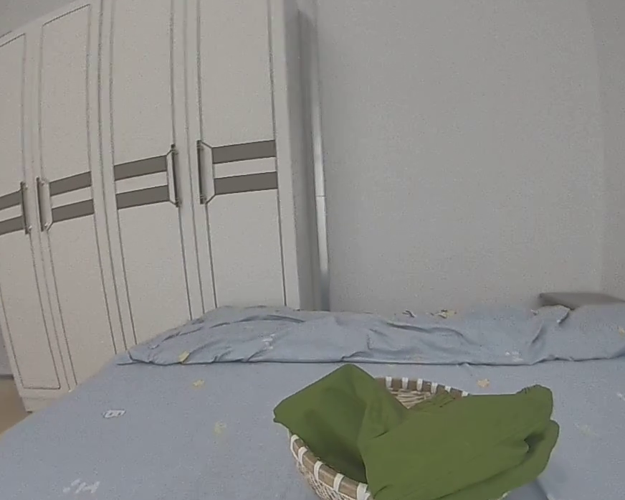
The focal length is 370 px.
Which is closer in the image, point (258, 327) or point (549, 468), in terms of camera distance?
point (549, 468)

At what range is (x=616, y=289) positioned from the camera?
5.312 ft

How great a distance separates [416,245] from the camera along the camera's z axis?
73.71 inches

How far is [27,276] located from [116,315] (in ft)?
1.83

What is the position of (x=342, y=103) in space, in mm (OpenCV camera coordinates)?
(149, -749, 1898)

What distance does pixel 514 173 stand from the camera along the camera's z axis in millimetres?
1810

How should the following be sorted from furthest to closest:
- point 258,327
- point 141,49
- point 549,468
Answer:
point 141,49 → point 258,327 → point 549,468

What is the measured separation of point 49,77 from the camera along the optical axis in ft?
4.96

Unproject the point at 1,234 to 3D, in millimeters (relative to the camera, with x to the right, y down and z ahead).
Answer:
(-1544, -168, 1574)

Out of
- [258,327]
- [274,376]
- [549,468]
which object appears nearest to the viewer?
[549,468]

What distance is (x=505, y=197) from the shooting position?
1.82 metres

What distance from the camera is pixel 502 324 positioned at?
926 mm

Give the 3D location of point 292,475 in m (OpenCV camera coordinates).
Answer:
(-0.028, 0.283, 0.414)

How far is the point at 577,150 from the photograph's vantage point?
1769 mm

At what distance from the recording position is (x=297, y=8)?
1783 millimetres

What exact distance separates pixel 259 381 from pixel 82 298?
1.21 m

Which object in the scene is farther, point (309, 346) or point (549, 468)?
point (309, 346)

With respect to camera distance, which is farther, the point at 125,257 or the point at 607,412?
the point at 125,257

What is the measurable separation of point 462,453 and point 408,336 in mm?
657

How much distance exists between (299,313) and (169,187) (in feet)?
2.47

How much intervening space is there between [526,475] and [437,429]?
111 millimetres

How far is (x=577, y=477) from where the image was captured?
343mm

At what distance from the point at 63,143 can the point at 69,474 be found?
1567mm
